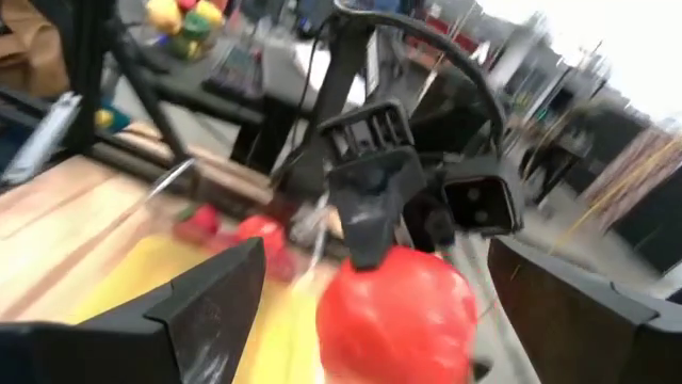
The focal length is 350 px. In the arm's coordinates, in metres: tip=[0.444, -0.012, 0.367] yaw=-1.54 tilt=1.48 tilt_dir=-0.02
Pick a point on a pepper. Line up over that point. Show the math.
Pepper: pixel (396, 310)
Where the gripper would land: below the picture
Error right in the picture ~ 0.029 m
Error up in the picture ~ 0.016 m
Picture right, in the arm's axes = (cos(yaw), sin(yaw)) = (cos(-1.54), sin(-1.54)) = (0.031, -1.000)
Picture up, in the arm's axes = (-sin(yaw), cos(yaw)) = (1.000, 0.031)
Move = error right * picture right + error up * picture up = 0.029 * (0.031, -1.000) + 0.016 * (1.000, 0.031) = (0.017, -0.029) m
New position = tip + move = (0.444, -0.012) + (0.017, -0.029) = (0.461, -0.041) m
Length of the move = sqrt(0.017**2 + (-0.029)**2) = 0.034 m
Lined up to begin with (within 0.02 m)? 0.034 >= 0.02, so no
